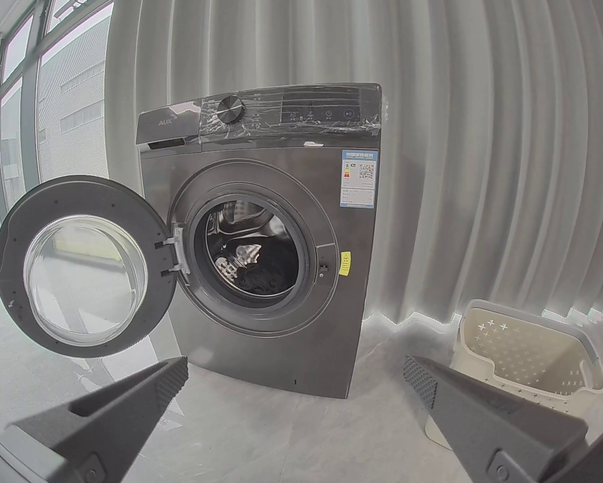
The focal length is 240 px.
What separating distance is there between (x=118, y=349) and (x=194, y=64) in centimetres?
106.4

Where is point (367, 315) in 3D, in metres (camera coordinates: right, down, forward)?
(0.303, 0.339, 1.028)

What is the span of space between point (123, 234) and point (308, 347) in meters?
0.534

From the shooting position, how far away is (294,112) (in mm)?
410

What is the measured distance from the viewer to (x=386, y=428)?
0.544 m

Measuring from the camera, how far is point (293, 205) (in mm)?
483

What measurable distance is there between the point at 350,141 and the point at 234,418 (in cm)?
78.1

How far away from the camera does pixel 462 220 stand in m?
0.820

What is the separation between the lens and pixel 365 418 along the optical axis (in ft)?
1.905

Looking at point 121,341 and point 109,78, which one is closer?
point 121,341

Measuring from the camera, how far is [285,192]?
474mm

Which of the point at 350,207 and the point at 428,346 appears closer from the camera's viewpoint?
the point at 350,207

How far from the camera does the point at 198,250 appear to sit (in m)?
0.586

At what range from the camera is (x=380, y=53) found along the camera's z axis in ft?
2.174

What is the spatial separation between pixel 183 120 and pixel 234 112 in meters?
0.138

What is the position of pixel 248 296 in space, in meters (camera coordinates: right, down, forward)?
(-0.150, 0.158, 0.652)

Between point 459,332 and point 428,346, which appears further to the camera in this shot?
point 428,346
